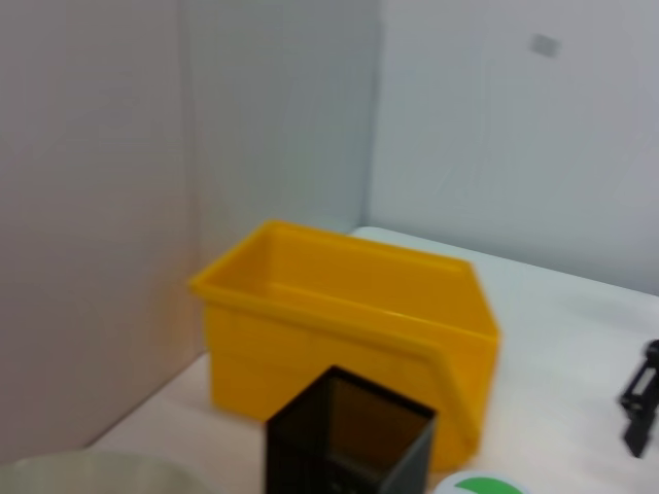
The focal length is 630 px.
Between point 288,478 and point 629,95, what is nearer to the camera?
point 288,478

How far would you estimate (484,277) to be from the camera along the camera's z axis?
772mm

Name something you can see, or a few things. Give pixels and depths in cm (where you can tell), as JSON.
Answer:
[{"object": "trash can", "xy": [350, 319]}, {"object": "pen holder", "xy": [350, 432], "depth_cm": 40.4}]

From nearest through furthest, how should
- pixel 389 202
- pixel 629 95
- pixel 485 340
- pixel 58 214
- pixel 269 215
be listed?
1. pixel 58 214
2. pixel 485 340
3. pixel 269 215
4. pixel 629 95
5. pixel 389 202

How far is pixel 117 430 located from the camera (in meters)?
0.490

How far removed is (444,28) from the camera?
2.530ft

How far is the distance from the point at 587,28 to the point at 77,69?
0.582m

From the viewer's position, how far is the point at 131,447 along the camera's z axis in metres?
0.475

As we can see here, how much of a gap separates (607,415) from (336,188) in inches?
15.66

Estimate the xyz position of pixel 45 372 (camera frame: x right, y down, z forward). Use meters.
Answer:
(-0.181, 0.080, 0.415)

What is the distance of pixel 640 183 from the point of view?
768mm

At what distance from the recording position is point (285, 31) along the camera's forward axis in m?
0.583

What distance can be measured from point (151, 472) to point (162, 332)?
0.156 metres

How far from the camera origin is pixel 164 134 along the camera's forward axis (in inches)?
18.21

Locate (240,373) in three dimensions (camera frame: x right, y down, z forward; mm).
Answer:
(-63, 96, 485)

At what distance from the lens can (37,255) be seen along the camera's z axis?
38.5cm

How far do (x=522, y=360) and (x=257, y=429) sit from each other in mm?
272

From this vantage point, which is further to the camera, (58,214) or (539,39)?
(539,39)
